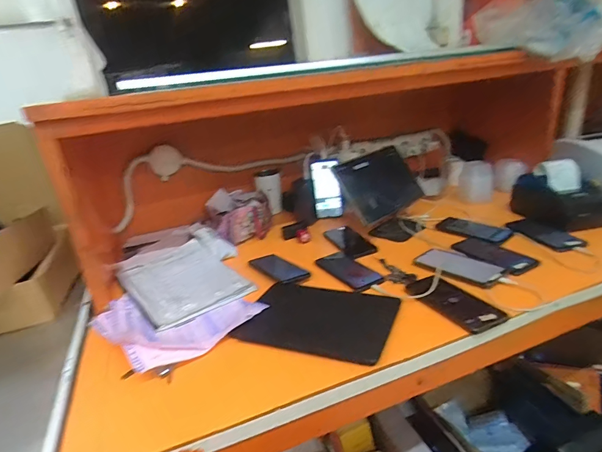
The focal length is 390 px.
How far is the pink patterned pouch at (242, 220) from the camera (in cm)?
107.1
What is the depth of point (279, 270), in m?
0.84
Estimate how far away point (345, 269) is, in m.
0.81
